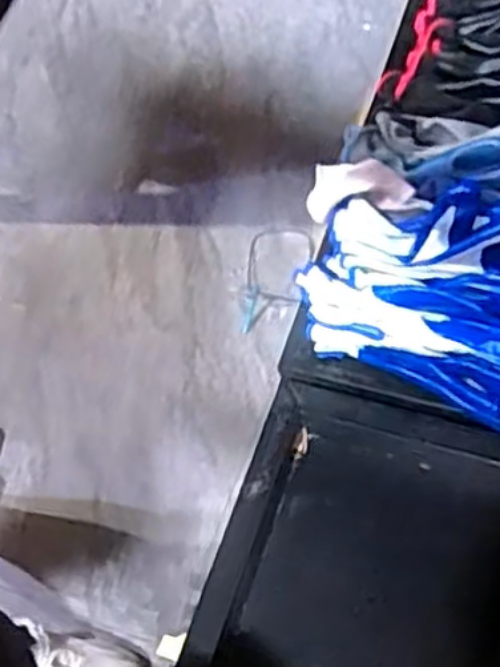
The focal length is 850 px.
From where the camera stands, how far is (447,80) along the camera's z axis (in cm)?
75.2

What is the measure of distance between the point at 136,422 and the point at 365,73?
822mm

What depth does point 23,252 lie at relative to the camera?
5.109 feet

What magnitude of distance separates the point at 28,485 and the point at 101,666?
0.330m

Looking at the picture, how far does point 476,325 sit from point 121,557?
0.867 m

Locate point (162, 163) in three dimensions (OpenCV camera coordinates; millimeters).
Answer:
(-154, -300, 1601)

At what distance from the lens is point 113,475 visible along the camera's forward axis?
1.401m

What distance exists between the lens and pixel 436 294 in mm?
641

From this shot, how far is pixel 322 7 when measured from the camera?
1.794 m

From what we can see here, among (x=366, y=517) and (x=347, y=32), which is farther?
(x=347, y=32)

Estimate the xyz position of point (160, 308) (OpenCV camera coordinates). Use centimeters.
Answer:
(-15.5, -4.0, 152.0)

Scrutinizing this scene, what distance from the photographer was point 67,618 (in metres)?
1.290

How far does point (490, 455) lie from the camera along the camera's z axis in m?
0.658

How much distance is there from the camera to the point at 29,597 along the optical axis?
1.297 metres

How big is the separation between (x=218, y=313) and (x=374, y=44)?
643 mm

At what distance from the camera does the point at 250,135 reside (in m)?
1.671

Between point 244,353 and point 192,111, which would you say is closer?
point 244,353

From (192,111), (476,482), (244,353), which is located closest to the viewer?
(476,482)

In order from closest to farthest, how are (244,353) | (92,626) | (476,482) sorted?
(476,482) → (92,626) → (244,353)

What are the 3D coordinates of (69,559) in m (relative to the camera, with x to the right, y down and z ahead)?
(-0.283, 0.356, 1.326)

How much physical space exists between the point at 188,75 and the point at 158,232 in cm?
34.9

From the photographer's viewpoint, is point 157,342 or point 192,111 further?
point 192,111

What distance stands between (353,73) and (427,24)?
3.105 ft
